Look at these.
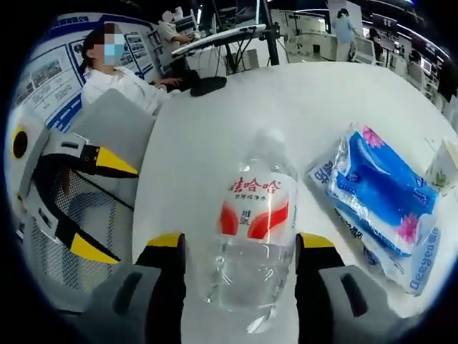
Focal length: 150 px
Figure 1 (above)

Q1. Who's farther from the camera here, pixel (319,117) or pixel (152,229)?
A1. pixel (319,117)

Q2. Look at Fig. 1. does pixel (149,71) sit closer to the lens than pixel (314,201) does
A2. no

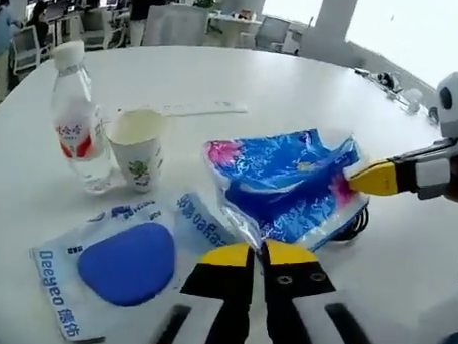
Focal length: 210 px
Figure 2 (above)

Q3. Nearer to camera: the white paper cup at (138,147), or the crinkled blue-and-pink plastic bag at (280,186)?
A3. the crinkled blue-and-pink plastic bag

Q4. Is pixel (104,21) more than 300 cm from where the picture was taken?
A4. no

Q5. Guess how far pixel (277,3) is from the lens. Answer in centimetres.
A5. 302.9 cm

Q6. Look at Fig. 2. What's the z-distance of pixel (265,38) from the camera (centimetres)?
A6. 253.7 cm

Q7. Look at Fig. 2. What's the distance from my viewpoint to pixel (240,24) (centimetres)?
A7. 288.7 cm

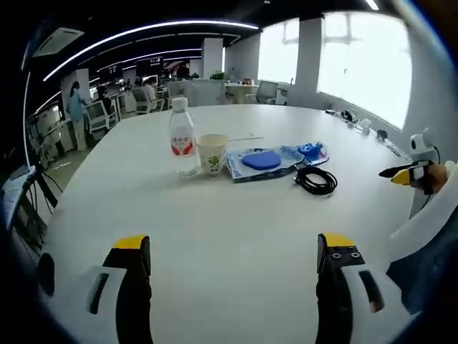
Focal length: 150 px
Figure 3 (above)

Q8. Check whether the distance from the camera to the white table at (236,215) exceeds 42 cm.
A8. no

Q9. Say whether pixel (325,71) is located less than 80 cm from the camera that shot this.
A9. no

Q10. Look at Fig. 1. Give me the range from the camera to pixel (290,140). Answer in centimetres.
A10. 18.9 cm

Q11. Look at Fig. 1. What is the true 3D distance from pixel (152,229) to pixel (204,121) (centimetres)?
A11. 20.0 cm

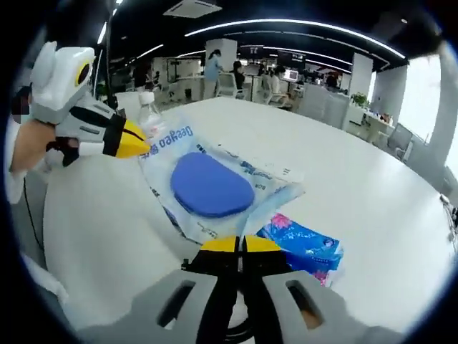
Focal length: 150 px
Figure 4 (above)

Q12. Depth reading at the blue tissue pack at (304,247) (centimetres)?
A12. 17.8 cm

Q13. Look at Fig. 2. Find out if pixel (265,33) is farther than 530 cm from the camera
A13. no

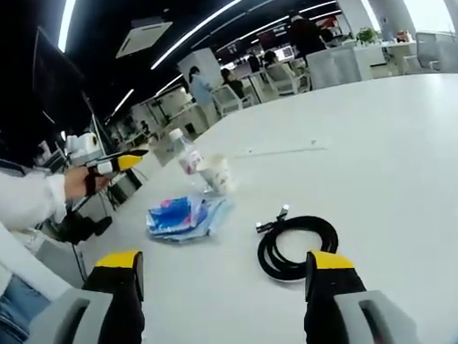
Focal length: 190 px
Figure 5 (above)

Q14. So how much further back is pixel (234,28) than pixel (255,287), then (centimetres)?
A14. 412.9 cm

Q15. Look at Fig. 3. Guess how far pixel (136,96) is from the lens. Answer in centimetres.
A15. 212.7 cm

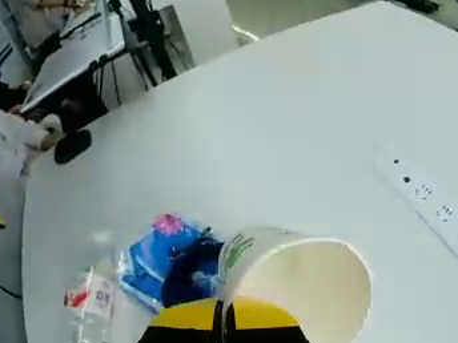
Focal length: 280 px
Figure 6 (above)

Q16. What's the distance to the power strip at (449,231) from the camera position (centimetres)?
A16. 26.2 cm

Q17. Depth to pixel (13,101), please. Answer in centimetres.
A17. 148.2 cm

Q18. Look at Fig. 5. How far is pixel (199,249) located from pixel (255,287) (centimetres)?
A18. 14.0 cm

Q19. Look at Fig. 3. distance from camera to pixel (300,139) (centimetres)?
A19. 55.9 cm

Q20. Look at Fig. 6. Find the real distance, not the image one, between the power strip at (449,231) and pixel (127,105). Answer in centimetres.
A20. 65.8 cm

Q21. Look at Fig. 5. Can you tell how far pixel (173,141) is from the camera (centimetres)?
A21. 45.0 cm

